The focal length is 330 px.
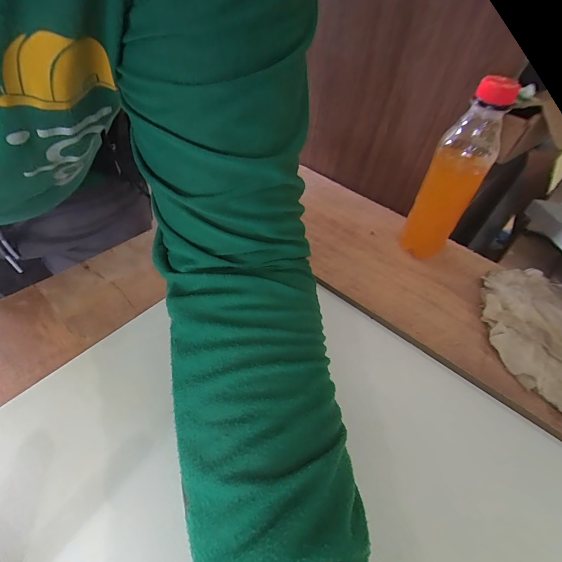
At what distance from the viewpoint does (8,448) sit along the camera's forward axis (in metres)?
0.21

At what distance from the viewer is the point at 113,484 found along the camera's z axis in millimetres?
199

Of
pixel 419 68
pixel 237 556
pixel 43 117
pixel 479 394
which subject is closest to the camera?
pixel 237 556

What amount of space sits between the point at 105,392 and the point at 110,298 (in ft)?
0.36

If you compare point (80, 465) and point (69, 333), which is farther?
point (69, 333)

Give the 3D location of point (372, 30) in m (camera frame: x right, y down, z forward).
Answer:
(0.099, -0.271, 0.355)

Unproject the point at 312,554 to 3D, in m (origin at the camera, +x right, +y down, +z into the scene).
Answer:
(0.013, 0.110, 0.132)

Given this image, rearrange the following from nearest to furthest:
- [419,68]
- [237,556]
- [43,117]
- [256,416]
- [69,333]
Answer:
[237,556]
[256,416]
[43,117]
[69,333]
[419,68]

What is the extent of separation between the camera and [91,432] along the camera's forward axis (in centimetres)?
21.6

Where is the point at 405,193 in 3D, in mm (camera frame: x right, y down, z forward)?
(160, -112, 422)

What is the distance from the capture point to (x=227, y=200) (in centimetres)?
18.8

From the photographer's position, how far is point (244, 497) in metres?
0.14

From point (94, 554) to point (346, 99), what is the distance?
0.48 m

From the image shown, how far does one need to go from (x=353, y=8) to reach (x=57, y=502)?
497 millimetres

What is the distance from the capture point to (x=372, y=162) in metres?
0.44

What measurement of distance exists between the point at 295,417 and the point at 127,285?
0.787 feet

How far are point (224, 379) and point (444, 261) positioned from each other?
312mm

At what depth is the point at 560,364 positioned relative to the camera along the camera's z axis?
290 mm

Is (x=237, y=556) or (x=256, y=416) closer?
(x=237, y=556)

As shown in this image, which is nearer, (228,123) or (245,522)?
(245,522)

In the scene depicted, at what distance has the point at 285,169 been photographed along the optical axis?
0.19 metres

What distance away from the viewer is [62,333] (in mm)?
288

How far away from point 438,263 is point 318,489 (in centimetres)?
30.5
